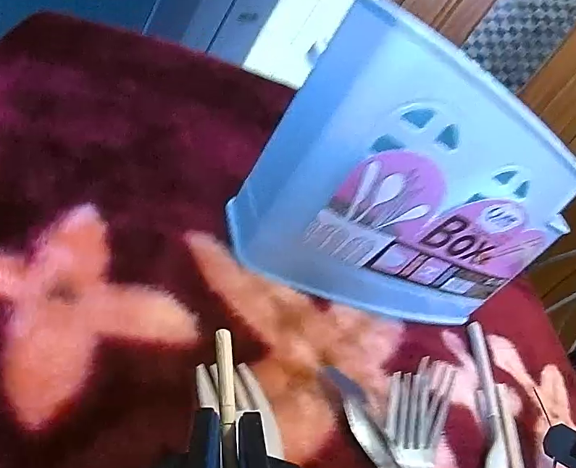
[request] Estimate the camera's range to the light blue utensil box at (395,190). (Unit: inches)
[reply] Approx. 7.6 in
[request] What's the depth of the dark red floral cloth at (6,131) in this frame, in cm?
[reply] Approx. 19.6 cm
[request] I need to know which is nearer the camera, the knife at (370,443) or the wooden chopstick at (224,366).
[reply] The wooden chopstick
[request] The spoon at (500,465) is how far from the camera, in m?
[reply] Approx. 0.193 m
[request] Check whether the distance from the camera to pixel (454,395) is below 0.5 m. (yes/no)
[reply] Yes
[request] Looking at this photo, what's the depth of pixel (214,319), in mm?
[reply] Approx. 179 mm
